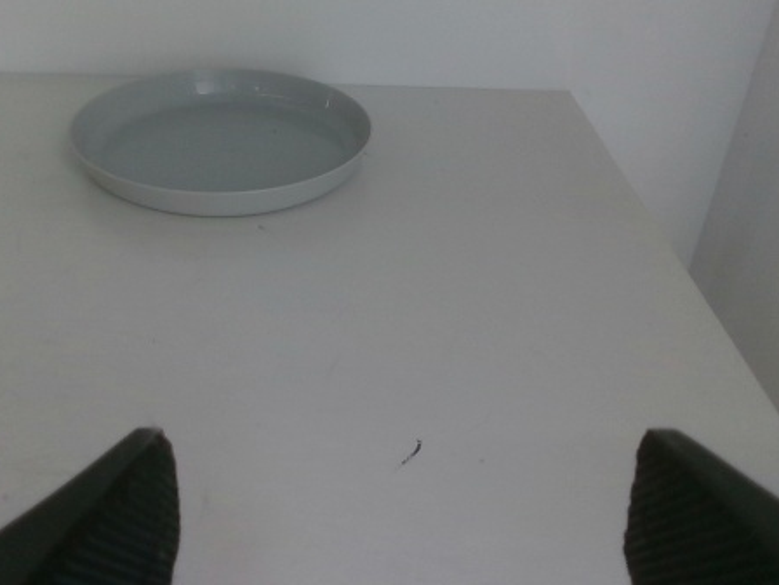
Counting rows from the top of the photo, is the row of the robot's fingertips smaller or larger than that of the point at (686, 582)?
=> smaller
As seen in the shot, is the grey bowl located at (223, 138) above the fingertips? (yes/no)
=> yes
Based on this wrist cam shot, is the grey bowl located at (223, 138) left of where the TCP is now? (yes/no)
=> yes
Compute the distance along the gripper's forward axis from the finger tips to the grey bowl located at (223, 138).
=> about 0.426 metres
